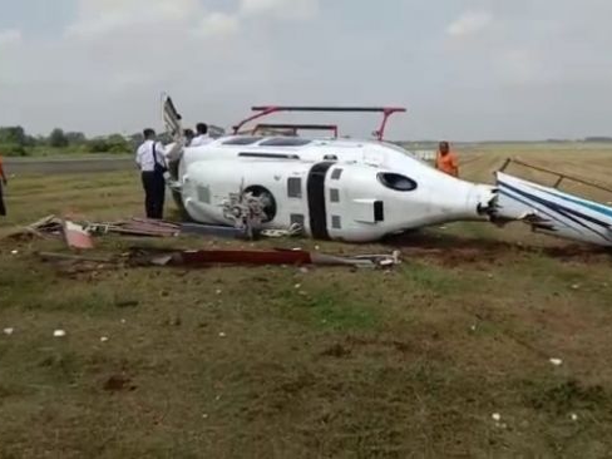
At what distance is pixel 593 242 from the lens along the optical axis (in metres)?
10.2

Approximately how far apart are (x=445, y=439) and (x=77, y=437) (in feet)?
7.36

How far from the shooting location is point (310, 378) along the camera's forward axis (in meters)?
5.53

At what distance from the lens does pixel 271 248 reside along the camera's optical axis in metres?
10.8

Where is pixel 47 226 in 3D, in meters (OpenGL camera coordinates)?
(-4.36, 0.05, -12.30)

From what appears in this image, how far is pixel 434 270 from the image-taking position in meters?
9.45

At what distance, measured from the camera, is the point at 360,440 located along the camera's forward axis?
449cm

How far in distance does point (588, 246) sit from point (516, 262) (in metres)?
1.50

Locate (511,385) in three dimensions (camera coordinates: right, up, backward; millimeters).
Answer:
(1472, -1122, -5403)

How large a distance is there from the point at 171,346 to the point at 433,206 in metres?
5.38

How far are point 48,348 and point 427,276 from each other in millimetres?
4618

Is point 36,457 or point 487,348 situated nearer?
point 36,457

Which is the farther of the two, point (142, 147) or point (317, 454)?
point (142, 147)

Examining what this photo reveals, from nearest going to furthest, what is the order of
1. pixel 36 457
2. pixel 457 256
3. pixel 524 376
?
pixel 36 457 → pixel 524 376 → pixel 457 256

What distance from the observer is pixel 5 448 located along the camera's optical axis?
4297 mm

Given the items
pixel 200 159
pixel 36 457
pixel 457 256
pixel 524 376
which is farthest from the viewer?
pixel 200 159

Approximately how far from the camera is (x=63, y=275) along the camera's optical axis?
9111 mm

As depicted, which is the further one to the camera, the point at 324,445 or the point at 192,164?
the point at 192,164

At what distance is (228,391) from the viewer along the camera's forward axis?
17.2 ft

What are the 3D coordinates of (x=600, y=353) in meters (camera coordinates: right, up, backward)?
(2.42, -1.02, -6.23)

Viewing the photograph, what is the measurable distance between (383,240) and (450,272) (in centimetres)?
229

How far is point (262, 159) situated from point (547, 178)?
23246mm

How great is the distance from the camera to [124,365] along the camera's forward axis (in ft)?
19.0
